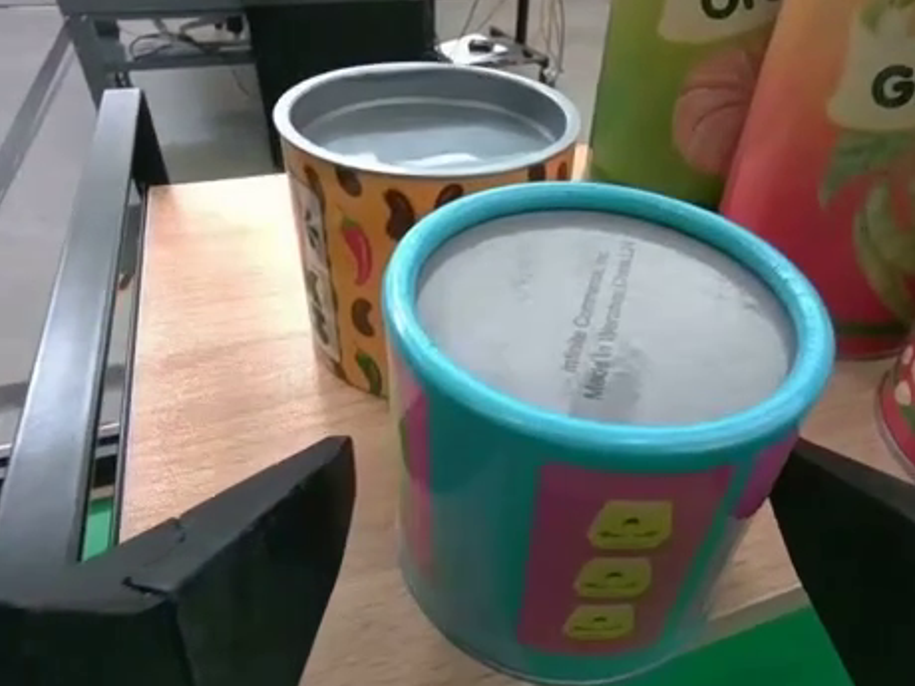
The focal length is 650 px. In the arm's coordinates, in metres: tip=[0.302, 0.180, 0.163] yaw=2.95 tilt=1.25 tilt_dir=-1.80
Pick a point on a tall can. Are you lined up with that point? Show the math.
Tall can: pixel (914, 78)
Spot straight below the gripper: (566, 464)
Offset right in the image: about 0.067 m
Offset up in the image: about 0.061 m
Image right, in the arm's axes = (cos(yaw), sin(yaw)) = (cos(2.95), sin(2.95)) = (-0.982, 0.190)
Image up, in the arm's axes = (-sin(yaw), cos(yaw)) = (-0.190, -0.982)
Move = offset right * image right + offset up * image up = 0.067 * (-0.982, 0.190) + 0.061 * (-0.190, -0.982) = (-0.077, -0.047) m
New position = tip + move = (0.302, 0.180) + (-0.077, -0.047) = (0.225, 0.133) m
Distance to move = sqrt((-0.077)^2 + (-0.047)^2) = 0.090 m
Lined up (within 0.02 m)? 0.090 >= 0.02, so no
